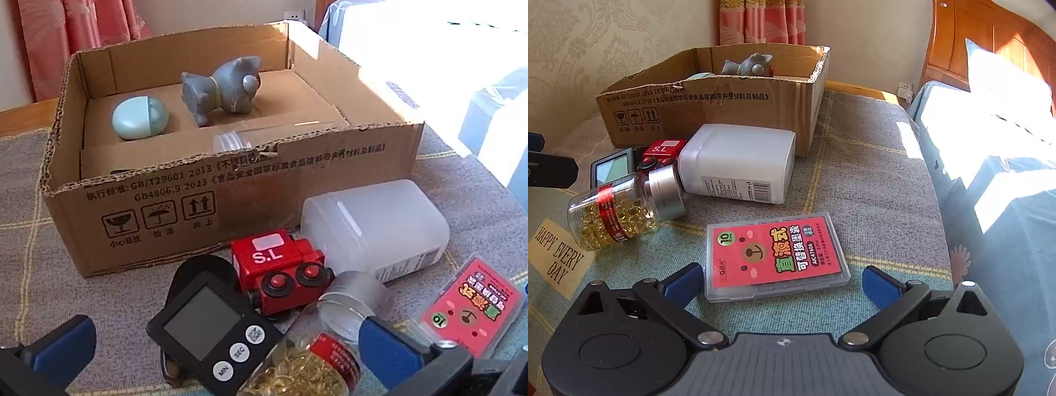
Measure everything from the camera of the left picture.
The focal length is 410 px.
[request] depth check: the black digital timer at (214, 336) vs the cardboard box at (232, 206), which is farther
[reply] cardboard box
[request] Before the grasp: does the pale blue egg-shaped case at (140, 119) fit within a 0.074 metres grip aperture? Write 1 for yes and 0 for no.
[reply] 1
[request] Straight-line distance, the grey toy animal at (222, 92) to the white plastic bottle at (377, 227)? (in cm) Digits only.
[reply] 19.3
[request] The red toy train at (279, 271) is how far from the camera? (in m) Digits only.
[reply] 0.233
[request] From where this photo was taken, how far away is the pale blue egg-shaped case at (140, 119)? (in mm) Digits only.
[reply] 339
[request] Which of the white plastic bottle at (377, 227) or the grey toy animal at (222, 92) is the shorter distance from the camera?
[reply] white plastic bottle
